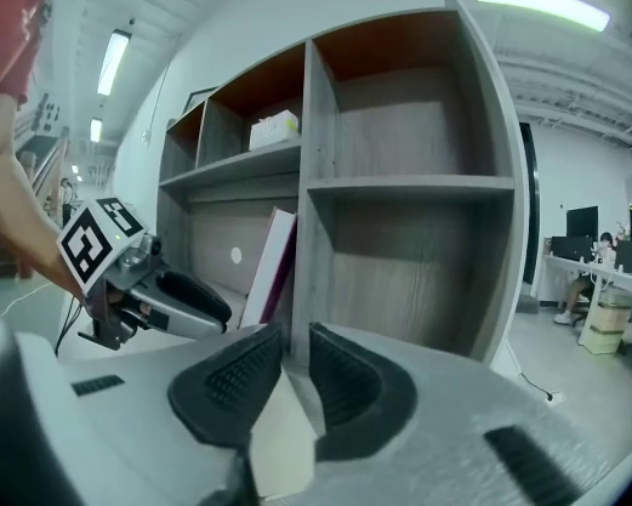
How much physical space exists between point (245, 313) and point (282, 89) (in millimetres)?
488

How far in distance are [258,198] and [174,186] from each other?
1.176ft

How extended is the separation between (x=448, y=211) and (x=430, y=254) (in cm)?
7.7

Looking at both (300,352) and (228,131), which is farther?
(228,131)

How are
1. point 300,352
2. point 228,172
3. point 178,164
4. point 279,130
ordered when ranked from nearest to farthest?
1. point 279,130
2. point 300,352
3. point 228,172
4. point 178,164

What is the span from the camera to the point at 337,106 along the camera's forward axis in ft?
1.019

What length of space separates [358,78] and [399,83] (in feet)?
0.295

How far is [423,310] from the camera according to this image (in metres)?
0.305

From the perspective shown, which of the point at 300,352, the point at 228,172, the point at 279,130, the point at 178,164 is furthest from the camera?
the point at 178,164

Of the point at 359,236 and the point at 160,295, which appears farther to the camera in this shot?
the point at 359,236

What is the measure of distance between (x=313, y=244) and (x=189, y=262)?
0.637 metres

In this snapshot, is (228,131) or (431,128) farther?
(228,131)

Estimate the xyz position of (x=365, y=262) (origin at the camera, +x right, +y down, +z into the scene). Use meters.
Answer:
(0.095, 0.019, 0.347)

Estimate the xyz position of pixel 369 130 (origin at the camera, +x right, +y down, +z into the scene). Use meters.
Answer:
(0.109, -0.235, 0.307)

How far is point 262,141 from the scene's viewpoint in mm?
261

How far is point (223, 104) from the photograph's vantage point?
14.41 inches

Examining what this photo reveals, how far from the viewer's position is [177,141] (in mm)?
498

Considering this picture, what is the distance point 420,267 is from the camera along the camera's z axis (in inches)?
11.94

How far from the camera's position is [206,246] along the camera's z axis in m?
0.577

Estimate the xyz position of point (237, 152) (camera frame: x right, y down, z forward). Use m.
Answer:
(-0.224, -0.289, 0.447)

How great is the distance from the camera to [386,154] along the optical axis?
0.991ft

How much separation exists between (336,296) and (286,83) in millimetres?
489

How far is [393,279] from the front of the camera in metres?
0.326
